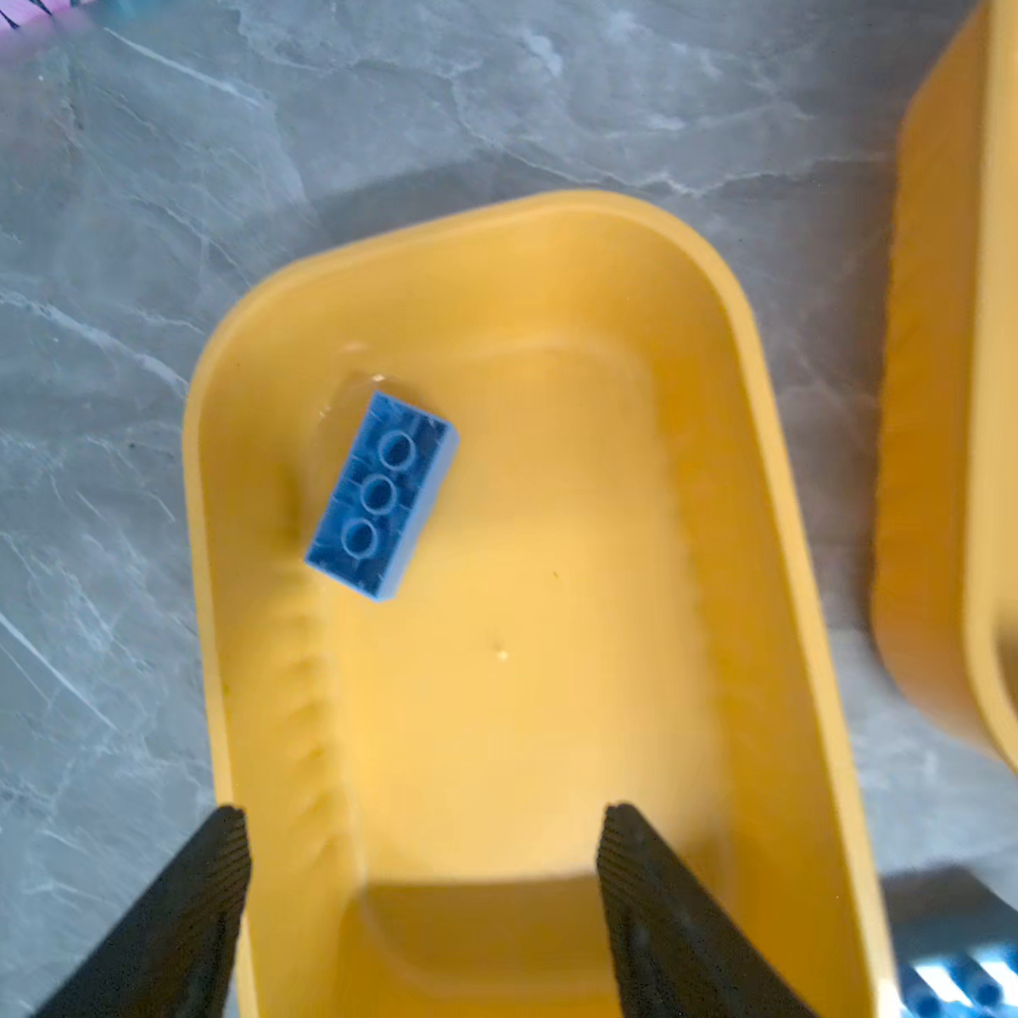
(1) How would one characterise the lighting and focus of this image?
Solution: The scene is adequately lit with soft shadows, and the image is somewhat soft, with blur towards some of its edges.
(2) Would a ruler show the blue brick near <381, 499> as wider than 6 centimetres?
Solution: no
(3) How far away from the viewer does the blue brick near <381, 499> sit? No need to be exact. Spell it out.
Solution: twenty centimetres
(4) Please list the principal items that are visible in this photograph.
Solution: The photograph shows two yellow containers, a blue toy brick, part of a blue studded object, a pink item at the top-left corner, dark gripper fingers and a grey marbled surface.
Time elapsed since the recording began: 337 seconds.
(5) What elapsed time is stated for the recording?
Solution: The stated elapsed time is 337 seconds.
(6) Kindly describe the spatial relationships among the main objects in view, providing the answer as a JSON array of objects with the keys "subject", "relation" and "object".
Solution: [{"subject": "blue brick", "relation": "in", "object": "central yellow container"}, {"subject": "central yellow container", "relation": "on", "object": "grey marbled surface"}, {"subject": "right-hand yellow container", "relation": "next to", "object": "central yellow container"}]
